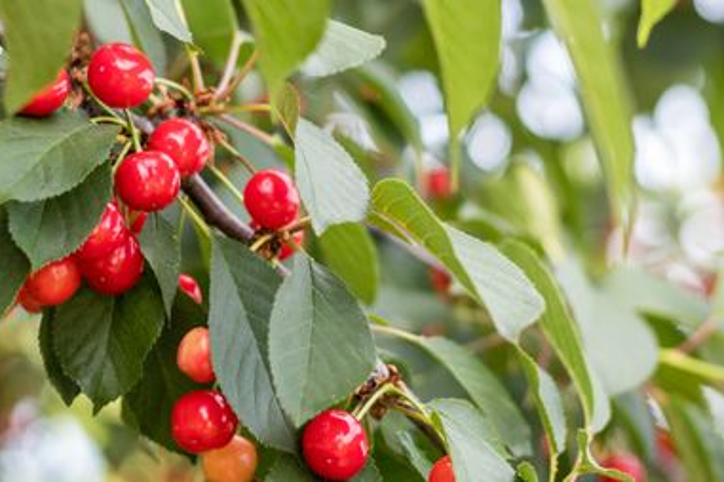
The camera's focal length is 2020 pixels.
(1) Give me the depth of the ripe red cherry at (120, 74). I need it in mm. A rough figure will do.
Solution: Roughly 635 millimetres.
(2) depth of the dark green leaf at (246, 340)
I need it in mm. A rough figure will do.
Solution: It's roughly 639 millimetres from the lens.
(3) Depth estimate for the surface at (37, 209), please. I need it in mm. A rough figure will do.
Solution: About 615 millimetres from the camera.
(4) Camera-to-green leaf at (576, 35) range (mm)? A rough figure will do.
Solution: It's roughly 606 millimetres from the lens.
